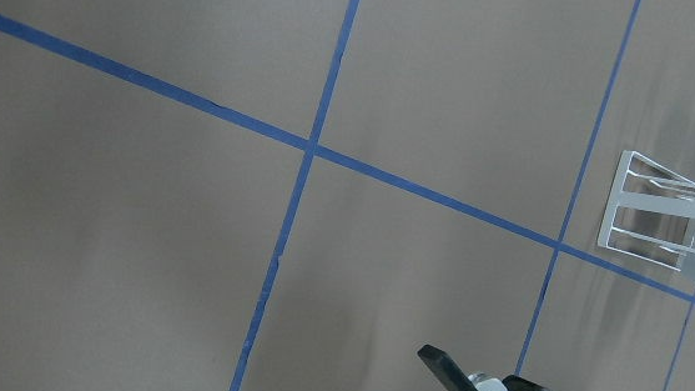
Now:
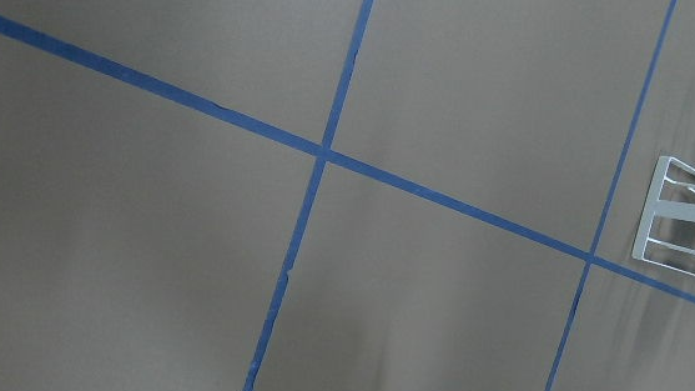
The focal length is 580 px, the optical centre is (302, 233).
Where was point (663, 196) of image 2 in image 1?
[626, 188]
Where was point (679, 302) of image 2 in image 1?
[641, 287]
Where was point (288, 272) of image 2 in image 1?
[279, 258]
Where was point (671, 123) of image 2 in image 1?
[634, 119]
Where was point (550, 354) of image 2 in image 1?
[521, 335]
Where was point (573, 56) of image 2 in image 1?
[542, 58]
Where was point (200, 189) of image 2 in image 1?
[198, 180]
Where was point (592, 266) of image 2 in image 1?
[560, 253]
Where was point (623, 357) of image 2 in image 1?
[589, 339]
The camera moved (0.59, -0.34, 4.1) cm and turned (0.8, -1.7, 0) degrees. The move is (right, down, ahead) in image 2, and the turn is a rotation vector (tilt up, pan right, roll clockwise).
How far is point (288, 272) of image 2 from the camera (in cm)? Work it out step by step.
Match in image 1: (279, 258)
Lens distortion: small
Corrected for the turn = (279, 258) rotated by (-0.8, 1.7, 0) degrees = (296, 266)
Parallax in x = 296 - 288 = 8 px, too small to triangulate
Depth ≈ 48.3 cm
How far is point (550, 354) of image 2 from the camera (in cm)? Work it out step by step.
Match in image 1: (521, 335)
Lens distortion: small
Corrected for the turn = (521, 335) rotated by (-0.8, 1.7, 0) degrees = (541, 345)
Parallax in x = 541 - 550 = -9 px, too small to triangulate
Depth ≈ 67.8 cm
